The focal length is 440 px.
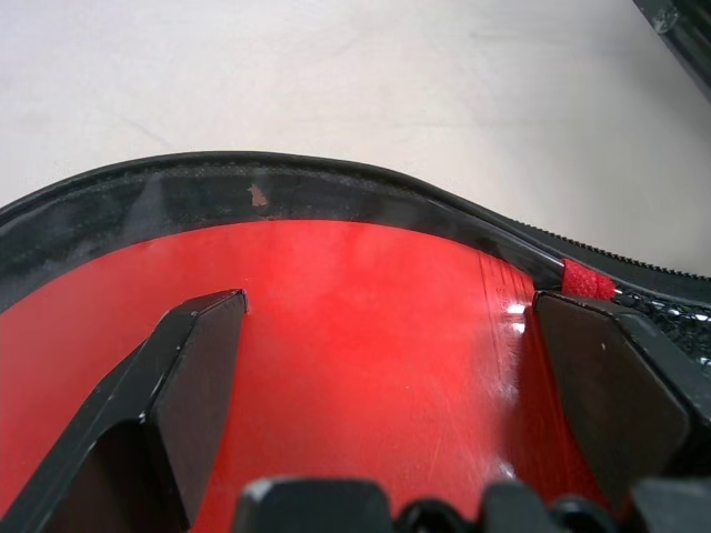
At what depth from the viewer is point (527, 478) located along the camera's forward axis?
0.09 m

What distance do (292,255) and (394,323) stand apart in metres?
0.03

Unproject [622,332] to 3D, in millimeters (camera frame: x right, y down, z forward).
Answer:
(43, 11, 71)

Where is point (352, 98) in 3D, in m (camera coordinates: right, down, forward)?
(-0.004, -0.078, 0.203)

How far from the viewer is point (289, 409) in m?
0.10

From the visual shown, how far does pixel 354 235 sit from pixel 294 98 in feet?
0.37

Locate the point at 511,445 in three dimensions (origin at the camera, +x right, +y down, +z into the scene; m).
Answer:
(0.031, 0.037, 0.090)

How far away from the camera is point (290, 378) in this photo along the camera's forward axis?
99mm

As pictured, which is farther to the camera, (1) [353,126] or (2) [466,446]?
(1) [353,126]

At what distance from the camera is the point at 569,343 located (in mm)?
90

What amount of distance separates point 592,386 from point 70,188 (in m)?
0.13

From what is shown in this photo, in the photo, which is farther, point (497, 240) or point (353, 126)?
point (353, 126)

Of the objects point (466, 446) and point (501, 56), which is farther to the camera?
point (501, 56)

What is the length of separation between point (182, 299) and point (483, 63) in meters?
0.19

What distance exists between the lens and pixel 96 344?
0.10 m

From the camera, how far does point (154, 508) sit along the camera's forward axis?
63 mm

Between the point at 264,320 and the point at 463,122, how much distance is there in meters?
0.14

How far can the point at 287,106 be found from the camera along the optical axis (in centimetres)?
19.7

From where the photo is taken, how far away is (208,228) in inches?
4.73

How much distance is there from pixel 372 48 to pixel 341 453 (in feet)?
0.67

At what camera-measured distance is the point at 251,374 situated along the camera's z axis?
10.0cm
